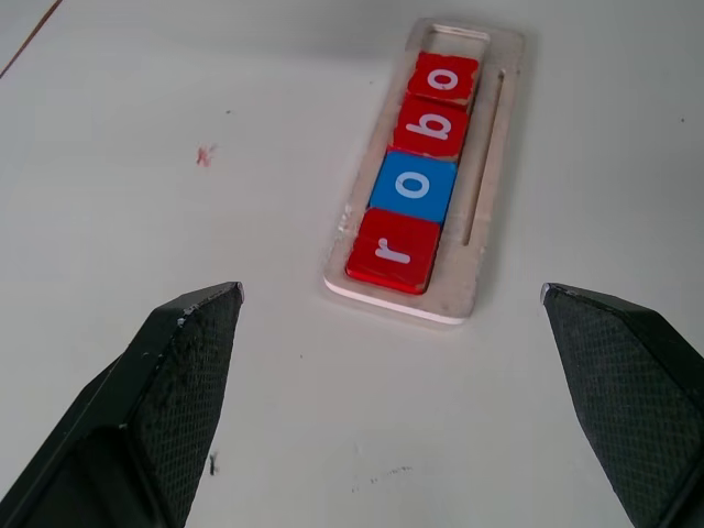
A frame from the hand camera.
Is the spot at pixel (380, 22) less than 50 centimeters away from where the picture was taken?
yes
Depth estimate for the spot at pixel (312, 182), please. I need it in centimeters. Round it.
19 centimeters.
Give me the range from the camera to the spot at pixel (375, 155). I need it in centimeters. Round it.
19 centimeters from the camera.
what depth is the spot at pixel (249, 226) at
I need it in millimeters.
I'd say 185 millimeters.
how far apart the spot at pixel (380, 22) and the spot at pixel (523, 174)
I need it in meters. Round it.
Close to 0.12 meters.
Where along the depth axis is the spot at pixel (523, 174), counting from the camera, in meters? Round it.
Around 0.19 meters.
